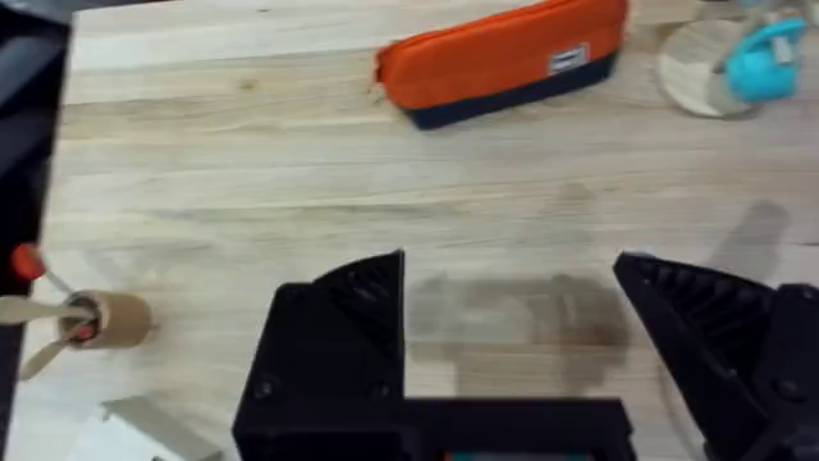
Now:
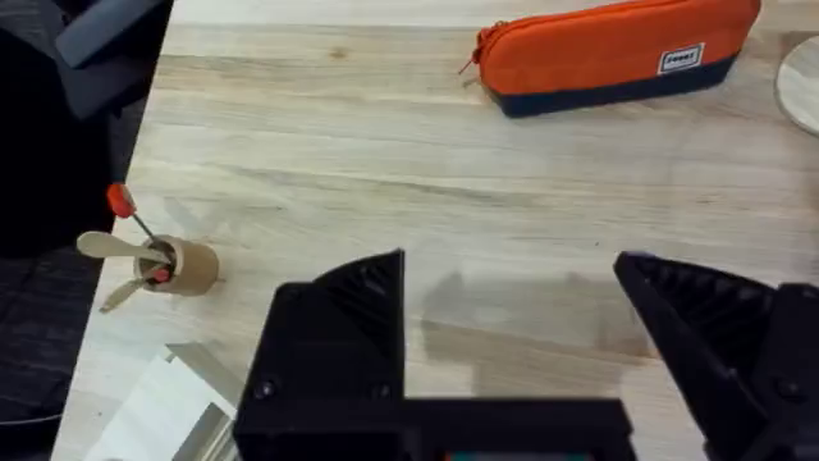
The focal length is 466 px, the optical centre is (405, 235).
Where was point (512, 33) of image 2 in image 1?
[408, 51]
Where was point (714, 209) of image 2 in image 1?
[619, 194]
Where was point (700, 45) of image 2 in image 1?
[582, 45]
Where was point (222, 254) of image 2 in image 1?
[152, 301]
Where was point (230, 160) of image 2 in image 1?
[150, 204]
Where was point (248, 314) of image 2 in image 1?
[186, 359]
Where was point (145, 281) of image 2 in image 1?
[68, 340]
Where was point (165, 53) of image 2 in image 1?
[69, 103]
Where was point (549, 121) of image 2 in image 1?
[460, 129]
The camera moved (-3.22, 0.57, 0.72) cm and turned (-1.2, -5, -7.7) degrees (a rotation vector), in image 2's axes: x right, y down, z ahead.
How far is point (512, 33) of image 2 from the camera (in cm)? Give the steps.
Same point in image 1: (408, 51)
Lens distortion: small
With the camera's turn undone = (408, 51) rotated by (1.2, 5, 7.7) degrees = (475, 43)
Disparity in x = 475 − 512 = -37 px
Pixels from centre = 475 − 405 = 70 px
Depth = (focal length × move right − pixels from centre × move ahead) ÷ disparity = (466 × (-3.22) − 70 × 0.72) ÷ (-37) = (-1500.52 − 50.4) ÷ (-37) = -1550.92 ÷ (-37) = 41.9 cm
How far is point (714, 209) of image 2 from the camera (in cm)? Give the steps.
Same point in image 1: (619, 194)
Lens distortion: small
With the camera's turn undone = (619, 194) rotated by (1.2, 5, 7.7) degrees = (675, 215)
Disparity in x = 675 − 714 = -39 px
Pixels from centre = 675 − 405 = 270 px
Depth = (focal length × move right − pixels from centre × move ahead) ÷ disparity = (466 × (-3.22) − 270 × 0.72) ÷ (-39) = (-1500.52 − 194.4) ÷ (-39) = -1694.92 ÷ (-39) = 43.5 cm
